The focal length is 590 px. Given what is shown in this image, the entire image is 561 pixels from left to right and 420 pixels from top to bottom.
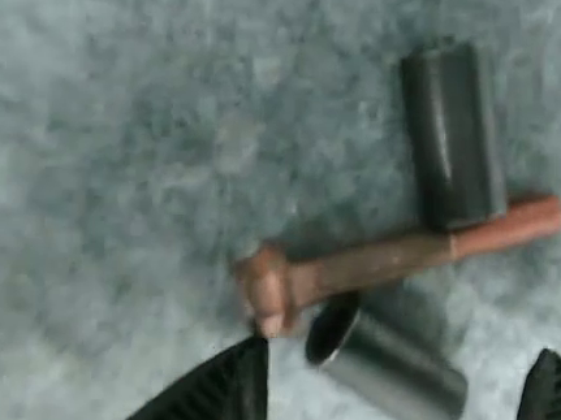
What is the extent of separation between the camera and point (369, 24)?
12.0 centimetres

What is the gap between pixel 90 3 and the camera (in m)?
0.109

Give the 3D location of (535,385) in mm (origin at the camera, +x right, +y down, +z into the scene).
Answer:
(47, 32, 104)

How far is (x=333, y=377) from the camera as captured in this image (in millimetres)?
120

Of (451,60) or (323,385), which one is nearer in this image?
(451,60)

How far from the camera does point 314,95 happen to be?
0.393 feet

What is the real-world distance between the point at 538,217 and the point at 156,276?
0.275 feet

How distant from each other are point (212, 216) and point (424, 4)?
0.061 meters

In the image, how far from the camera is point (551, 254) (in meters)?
0.139

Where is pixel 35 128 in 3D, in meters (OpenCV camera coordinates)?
(-0.044, -0.015, 0.111)

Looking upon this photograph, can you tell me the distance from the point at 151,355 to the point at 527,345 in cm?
9.1

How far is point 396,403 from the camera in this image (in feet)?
0.400

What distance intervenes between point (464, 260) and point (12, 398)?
10.1 cm

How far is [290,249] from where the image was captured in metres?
0.125

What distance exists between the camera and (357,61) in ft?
0.395

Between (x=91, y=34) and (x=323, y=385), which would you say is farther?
(x=323, y=385)

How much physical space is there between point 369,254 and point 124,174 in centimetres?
5.1

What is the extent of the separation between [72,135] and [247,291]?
0.044m

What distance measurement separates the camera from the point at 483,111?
0.115 m

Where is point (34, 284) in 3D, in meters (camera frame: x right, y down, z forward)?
(-0.047, 0.014, 0.116)
